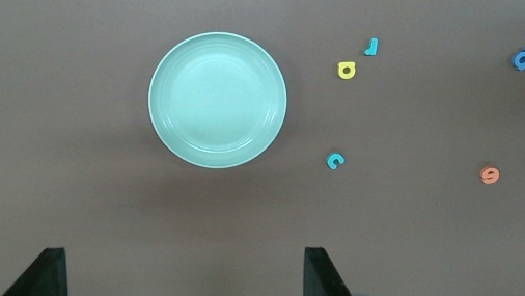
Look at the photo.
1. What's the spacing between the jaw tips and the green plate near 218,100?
About 43.7 cm.
